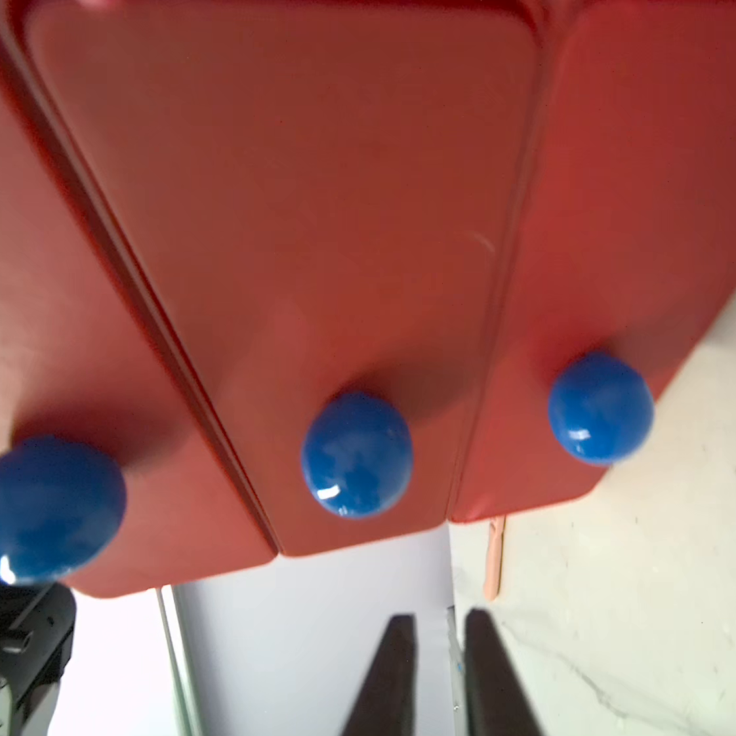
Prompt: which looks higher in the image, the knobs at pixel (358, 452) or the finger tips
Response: In the image, the knobs at pixel (358, 452) appears higher than the finger tips.

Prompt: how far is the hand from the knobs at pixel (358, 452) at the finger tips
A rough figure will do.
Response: About 4 centimeters straight-line.

